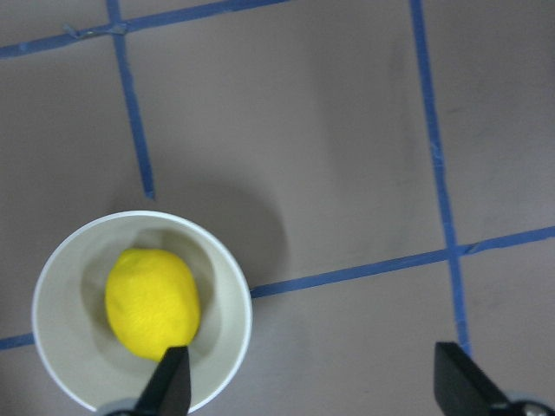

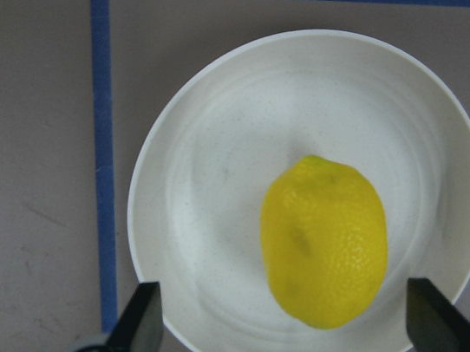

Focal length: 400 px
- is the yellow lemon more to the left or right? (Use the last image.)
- Right
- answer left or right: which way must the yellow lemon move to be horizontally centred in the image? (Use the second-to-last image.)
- Right
